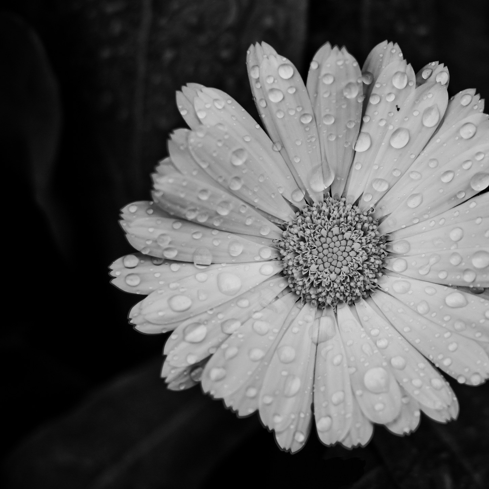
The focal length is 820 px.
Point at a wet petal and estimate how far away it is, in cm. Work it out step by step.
Pixel: (381, 118)
Opposite edges: (355, 201), (396, 44)
Span in pixels = √((396 − 355)² + (201 − 44)²) = 162 px
Actual span ≈ 1.9 cm
Distance from the camera = focal length × actual span / span in pixels = 820 × 1.9 / 162 = 9.6 cm
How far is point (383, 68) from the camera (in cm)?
9.2
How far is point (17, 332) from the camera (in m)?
0.123
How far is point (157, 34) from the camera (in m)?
0.109
